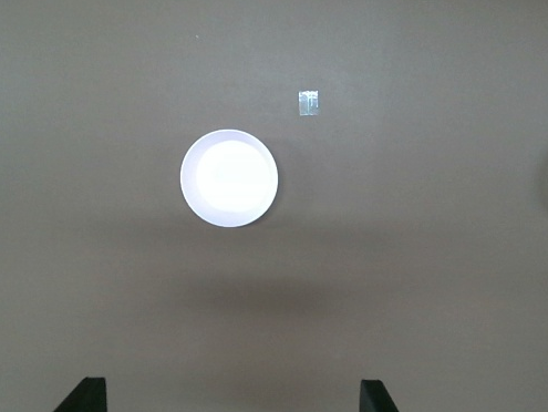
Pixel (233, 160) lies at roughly 56.4 centimeters from the camera.
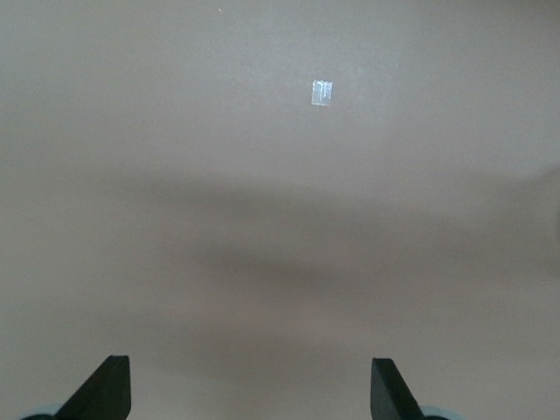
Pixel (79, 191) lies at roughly 55.8 centimeters from the camera.
